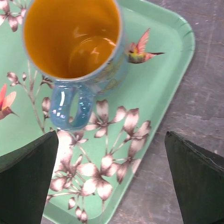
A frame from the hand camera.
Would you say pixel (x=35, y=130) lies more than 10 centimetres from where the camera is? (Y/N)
Y
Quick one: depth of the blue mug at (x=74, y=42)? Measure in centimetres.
I'd estimate 25.6 centimetres.
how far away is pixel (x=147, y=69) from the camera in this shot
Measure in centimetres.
Maybe 26.5 centimetres.
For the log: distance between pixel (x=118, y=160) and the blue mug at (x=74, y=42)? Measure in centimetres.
roughly 16.3 centimetres
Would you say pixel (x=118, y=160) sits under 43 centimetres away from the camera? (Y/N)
Y
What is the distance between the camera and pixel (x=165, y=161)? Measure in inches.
It's about 10.3 inches away.
